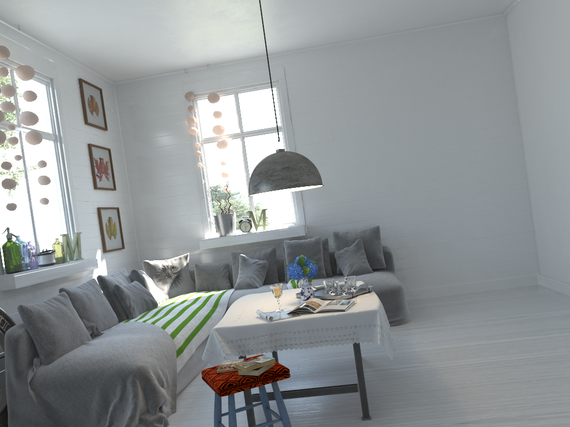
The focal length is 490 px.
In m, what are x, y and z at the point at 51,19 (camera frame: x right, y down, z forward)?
(-2.35, -2.04, 4.96)

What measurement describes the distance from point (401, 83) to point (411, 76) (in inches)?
6.3

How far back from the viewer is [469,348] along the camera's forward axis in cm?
439

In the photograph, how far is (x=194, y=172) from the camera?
7164mm

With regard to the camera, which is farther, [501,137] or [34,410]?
[501,137]

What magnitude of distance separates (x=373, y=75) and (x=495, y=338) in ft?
12.9

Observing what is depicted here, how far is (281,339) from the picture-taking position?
127 inches

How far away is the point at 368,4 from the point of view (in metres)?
5.68

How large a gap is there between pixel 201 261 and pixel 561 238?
471 cm

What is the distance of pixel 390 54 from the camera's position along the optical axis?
6816 millimetres

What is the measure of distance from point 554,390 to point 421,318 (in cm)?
244

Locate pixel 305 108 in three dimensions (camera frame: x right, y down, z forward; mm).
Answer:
(287, -1614, 6962)

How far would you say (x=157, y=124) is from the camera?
7.20 m

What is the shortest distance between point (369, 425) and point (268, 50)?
5.21m

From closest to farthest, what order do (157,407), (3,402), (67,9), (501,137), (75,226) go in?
(157,407)
(3,402)
(67,9)
(75,226)
(501,137)

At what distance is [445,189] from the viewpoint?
6790mm

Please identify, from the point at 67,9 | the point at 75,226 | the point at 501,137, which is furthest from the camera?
the point at 501,137

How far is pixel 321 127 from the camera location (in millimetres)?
6948

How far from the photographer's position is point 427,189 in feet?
22.4

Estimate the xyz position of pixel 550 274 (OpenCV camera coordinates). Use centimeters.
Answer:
(340, 66, 630)

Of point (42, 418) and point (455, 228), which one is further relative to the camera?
point (455, 228)

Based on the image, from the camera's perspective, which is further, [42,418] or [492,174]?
[492,174]

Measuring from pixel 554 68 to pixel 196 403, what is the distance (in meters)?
5.07
